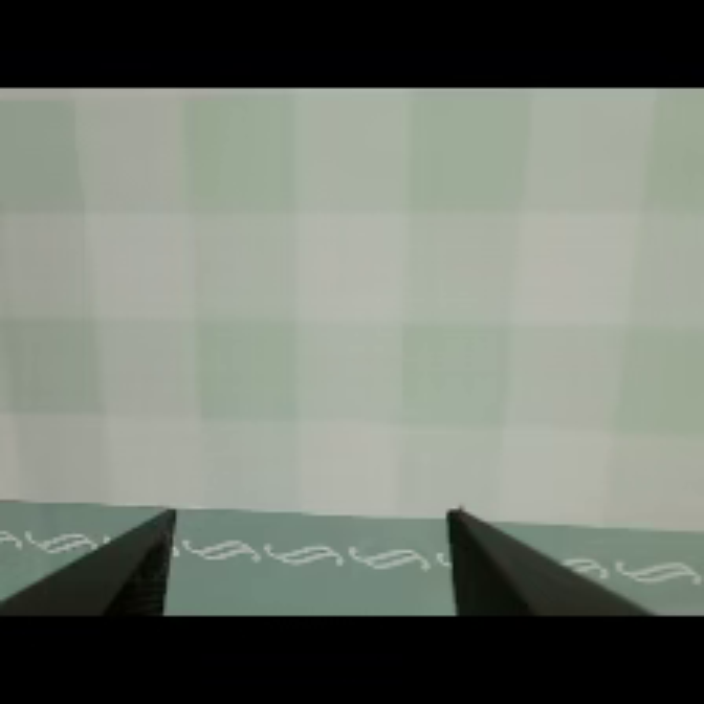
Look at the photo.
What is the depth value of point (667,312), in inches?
10.3
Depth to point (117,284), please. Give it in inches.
11.1
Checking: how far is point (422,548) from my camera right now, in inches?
11.9
